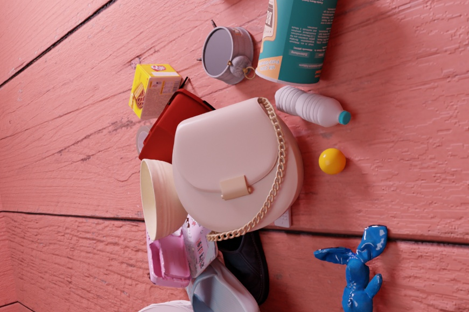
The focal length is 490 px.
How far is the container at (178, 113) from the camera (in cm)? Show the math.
Edges: (194, 94), (140, 160)
Physical size ≈ 17.1 cm
Apparent size = √((194 - 140)² + (160 - 94)²) = 85 px
Depth = focal length × physical size / apparent size = 490 × 17.1 / 85 = 98.6 cm
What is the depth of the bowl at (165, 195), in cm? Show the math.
Edges: (148, 159), (163, 237)
Physical size ≈ 14.7 cm
Apparent size = √((163 - 148)² + (237 - 159)²) = 79 px
Depth = focal length × physical size / apparent size = 490 × 14.7 / 79 = 91.2 cm
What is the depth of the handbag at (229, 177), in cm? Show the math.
Edges: (176, 191), (300, 151)
Physical size ≈ 21.9 cm
Apparent size = √((300 - 176)² + (191 - 151)²) = 130 px
Depth = focal length × physical size / apparent size = 490 × 21.9 / 130 = 82.5 cm
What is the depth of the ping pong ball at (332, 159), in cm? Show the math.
Edges: (318, 161), (346, 161)
Physical size ≈ 4.2 cm
Apparent size = 346 - 318 = 28 px
Depth = focal length × physical size / apparent size = 490 × 4.2 / 28 = 73.5 cm
